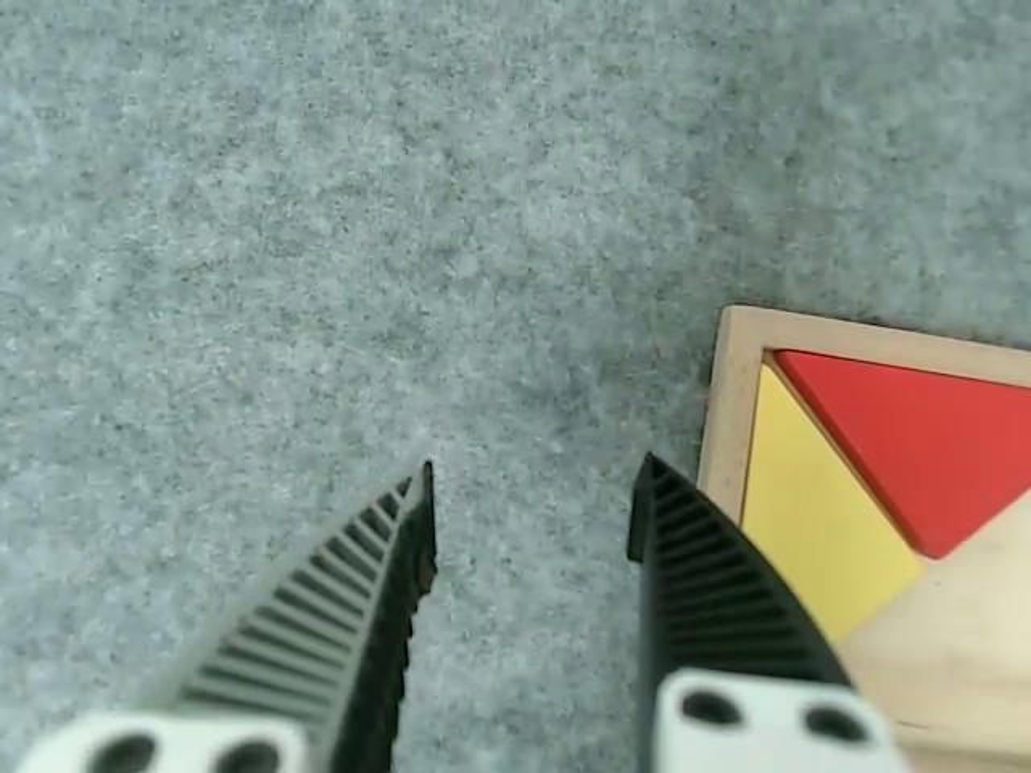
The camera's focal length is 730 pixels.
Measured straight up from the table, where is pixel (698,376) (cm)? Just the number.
0.0
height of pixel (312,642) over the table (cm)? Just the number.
10.7
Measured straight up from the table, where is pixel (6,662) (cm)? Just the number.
0.0
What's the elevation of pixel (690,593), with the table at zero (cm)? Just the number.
9.8
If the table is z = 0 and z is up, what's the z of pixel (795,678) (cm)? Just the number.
11.5
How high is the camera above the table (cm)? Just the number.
19.7
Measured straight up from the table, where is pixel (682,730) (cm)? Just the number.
12.3
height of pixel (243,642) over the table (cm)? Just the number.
10.8
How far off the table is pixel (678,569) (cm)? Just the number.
9.3
